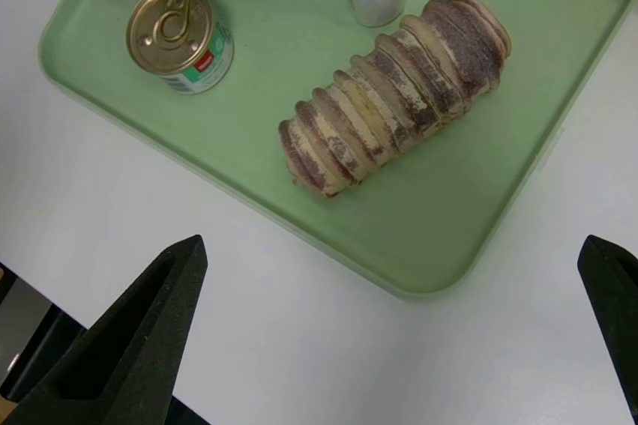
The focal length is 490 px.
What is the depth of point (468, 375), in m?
0.30
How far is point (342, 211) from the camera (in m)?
0.32
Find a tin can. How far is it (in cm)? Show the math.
Location: (176, 36)
Edge pixels: (127, 47), (233, 47)
Size in the image = 233 - 127 = 106 px
Actual size: about 7.1 cm
Distance from the camera = focal length * actual size / size in the image = 490 * 7.1 / 106 = 32.8 cm
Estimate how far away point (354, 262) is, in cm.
31.3
